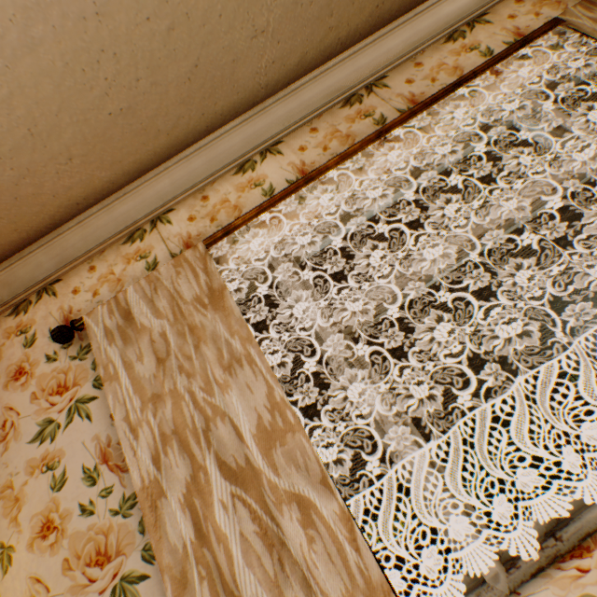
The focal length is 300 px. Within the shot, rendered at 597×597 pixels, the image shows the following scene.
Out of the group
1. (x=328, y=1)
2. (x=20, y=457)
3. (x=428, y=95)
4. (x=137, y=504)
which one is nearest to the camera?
(x=137, y=504)

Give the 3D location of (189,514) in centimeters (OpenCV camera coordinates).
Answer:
(-42, 84, 117)

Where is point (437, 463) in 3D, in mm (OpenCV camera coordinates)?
(577, 681, 1234)

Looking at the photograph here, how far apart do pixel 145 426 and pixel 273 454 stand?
597 mm

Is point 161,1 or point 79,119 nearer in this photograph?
point 161,1

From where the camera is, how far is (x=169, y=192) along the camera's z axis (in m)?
1.87

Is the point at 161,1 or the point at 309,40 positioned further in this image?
the point at 309,40

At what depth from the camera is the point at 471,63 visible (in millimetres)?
1852

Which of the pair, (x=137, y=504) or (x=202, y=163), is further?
(x=202, y=163)

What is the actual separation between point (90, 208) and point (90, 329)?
0.82 meters

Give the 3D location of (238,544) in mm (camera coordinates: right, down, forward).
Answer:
(-219, 897, 1089)

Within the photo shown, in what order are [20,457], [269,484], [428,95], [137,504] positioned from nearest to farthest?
[269,484], [137,504], [20,457], [428,95]

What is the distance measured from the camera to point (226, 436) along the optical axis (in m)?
1.25

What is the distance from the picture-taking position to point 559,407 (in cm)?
1323

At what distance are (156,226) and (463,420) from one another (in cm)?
3163

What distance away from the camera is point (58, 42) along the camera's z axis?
124 cm

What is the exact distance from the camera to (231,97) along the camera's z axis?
1781 millimetres

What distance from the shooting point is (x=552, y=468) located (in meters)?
11.0

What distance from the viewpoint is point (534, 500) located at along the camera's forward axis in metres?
10.1

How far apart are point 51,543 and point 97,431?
46 cm

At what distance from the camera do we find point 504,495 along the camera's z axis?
11.4 meters

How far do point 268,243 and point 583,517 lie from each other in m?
1.72

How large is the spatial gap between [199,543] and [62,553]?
0.68 meters
